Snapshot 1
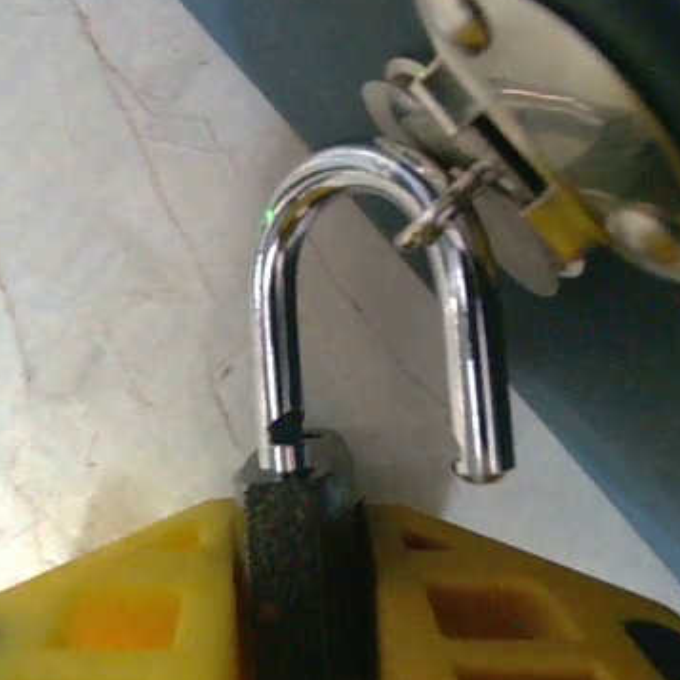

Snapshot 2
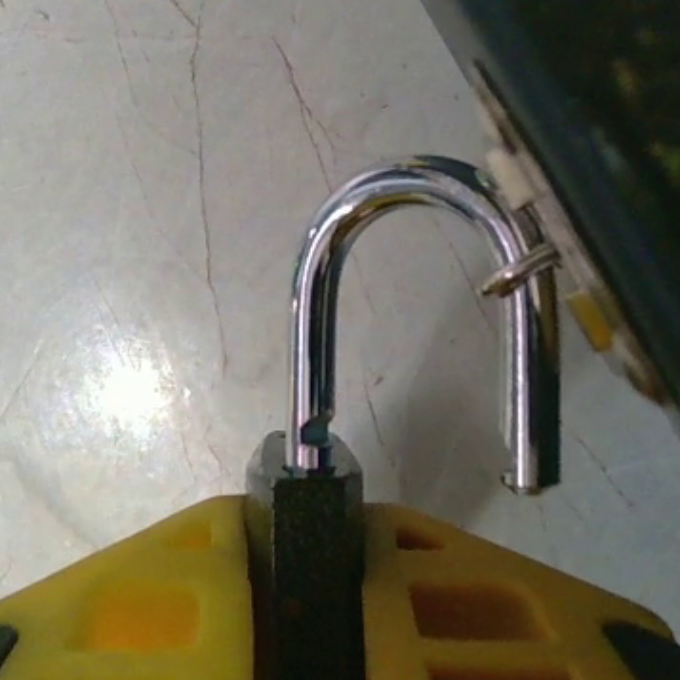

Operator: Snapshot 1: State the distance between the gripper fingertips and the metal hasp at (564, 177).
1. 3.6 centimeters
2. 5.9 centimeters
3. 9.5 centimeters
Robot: 2
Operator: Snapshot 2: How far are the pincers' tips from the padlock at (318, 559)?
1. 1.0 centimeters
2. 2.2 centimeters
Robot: 2
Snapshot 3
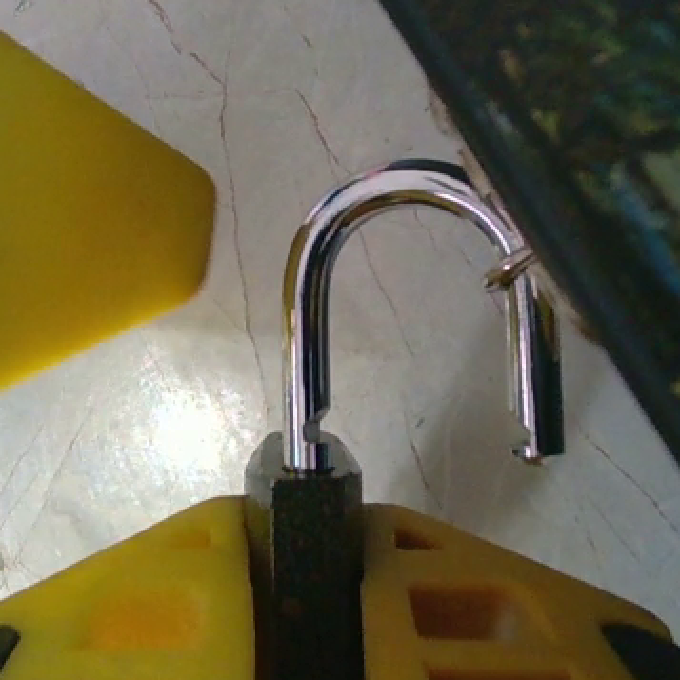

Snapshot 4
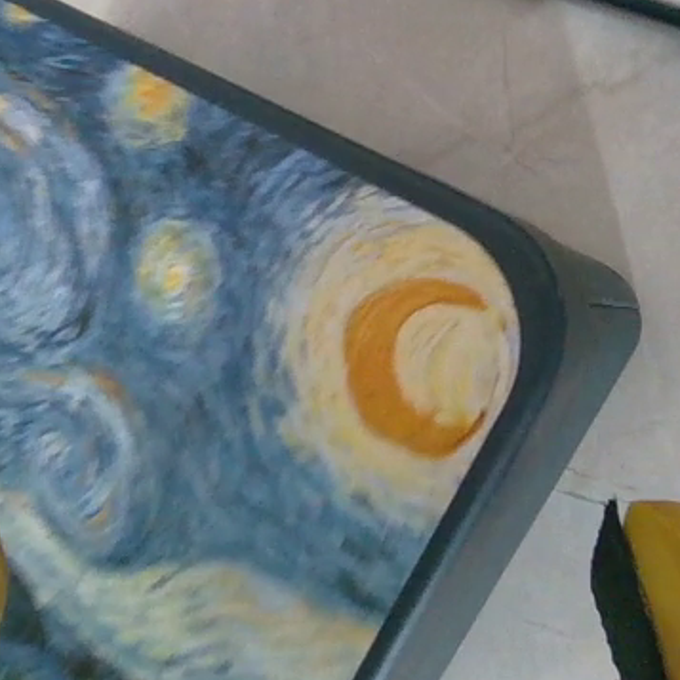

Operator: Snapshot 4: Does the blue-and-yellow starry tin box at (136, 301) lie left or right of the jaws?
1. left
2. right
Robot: 1
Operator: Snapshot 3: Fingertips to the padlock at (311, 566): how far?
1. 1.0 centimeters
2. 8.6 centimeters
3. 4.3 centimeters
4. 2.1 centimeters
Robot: 4
